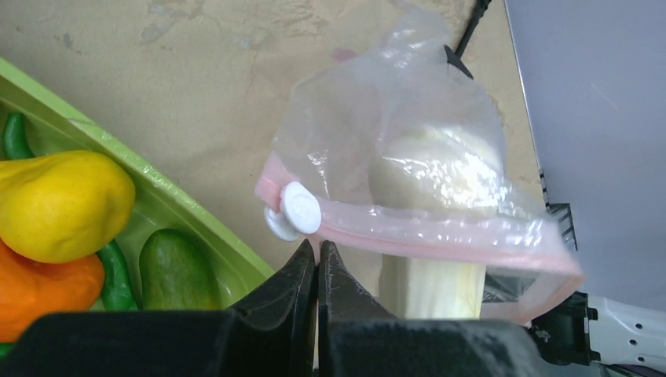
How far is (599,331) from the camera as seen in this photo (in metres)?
0.362

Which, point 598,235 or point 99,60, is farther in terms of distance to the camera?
point 598,235

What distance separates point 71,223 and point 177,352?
212 millimetres

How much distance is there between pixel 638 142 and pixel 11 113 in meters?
0.778

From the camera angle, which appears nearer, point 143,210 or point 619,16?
point 143,210

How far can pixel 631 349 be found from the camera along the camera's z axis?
34.4 centimetres

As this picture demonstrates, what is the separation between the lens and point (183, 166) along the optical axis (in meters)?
0.310

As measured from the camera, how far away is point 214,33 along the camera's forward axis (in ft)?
1.075

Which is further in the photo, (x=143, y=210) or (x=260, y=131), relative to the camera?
(x=260, y=131)

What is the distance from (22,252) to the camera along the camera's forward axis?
0.191 meters

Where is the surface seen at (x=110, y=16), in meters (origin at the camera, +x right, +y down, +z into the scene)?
(-0.192, -0.147, 0.283)

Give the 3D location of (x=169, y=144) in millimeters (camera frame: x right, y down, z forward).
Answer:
(-152, -41, 304)

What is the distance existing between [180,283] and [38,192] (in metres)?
0.106

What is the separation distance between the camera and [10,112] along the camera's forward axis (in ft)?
0.755

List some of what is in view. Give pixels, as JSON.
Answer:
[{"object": "white slider", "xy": [301, 207]}, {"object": "clear zip-top bag", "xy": [393, 118]}, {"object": "pink zipper", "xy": [440, 231]}]

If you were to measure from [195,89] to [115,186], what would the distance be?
13.7cm

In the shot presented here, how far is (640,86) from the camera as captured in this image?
521 mm

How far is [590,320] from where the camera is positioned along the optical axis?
369 mm
